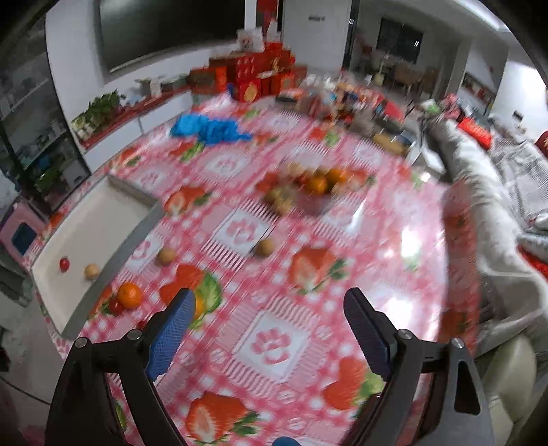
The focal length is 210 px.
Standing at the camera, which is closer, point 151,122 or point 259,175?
point 259,175

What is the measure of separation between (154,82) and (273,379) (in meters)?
2.138

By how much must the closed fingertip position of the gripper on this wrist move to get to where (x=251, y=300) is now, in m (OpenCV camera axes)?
(-0.023, 0.049, 0.137)

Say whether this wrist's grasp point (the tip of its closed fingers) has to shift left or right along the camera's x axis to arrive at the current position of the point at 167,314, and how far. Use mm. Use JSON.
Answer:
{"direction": "left", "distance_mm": 49}

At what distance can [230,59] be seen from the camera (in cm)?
142.8

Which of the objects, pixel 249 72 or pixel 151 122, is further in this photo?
pixel 249 72

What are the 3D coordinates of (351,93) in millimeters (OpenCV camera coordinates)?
(432, -728, 849)

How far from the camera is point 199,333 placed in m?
0.236

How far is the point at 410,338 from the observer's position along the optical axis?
0.064 metres

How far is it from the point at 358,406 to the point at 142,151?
0.666 metres

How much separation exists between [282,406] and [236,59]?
7.256 feet

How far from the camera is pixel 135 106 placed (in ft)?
4.201

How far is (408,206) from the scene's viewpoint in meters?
0.380

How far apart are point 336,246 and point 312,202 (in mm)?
82

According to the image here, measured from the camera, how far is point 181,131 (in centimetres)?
47.7

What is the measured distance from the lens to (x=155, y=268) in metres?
0.284

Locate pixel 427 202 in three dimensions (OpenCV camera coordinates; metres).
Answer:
(0.380, -0.076, 0.393)

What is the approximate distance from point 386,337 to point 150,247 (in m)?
0.336

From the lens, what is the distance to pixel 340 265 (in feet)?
0.984

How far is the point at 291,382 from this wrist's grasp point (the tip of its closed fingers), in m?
0.162

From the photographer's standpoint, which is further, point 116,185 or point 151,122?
point 151,122

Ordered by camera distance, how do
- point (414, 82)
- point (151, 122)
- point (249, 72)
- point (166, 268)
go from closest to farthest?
point (166, 268), point (151, 122), point (249, 72), point (414, 82)

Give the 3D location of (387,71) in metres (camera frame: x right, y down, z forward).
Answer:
(2.539, -3.464, 2.912)

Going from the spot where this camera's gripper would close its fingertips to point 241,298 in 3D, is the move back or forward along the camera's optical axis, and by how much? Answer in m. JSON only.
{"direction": "forward", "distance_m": 0.137}

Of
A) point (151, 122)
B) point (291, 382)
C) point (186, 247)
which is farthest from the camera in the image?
point (151, 122)

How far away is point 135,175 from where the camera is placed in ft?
1.329

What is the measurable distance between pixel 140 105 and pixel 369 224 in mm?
1909
